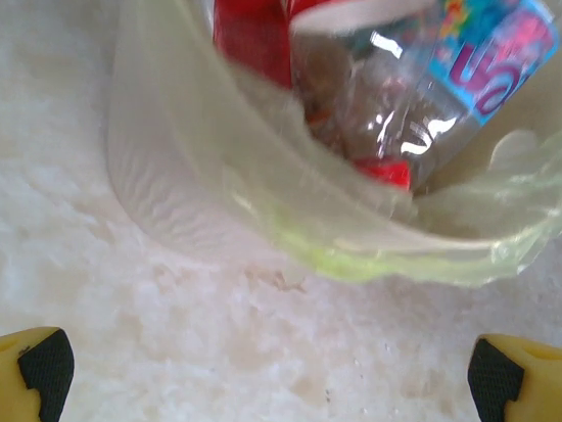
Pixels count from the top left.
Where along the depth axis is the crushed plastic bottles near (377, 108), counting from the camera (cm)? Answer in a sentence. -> The range from the camera to the crushed plastic bottles near (377, 108) is 19.5 cm.
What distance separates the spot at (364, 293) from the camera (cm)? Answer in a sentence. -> The spot at (364, 293) has a depth from the camera of 50.3 cm.
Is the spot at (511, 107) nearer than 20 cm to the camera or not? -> no
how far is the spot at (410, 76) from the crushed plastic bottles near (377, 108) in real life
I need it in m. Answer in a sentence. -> Between the crushed plastic bottles near (377, 108) and the spot at (410, 76), the distance is 0.021 m.
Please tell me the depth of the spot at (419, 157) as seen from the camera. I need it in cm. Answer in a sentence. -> The spot at (419, 157) is at a depth of 20.4 cm.
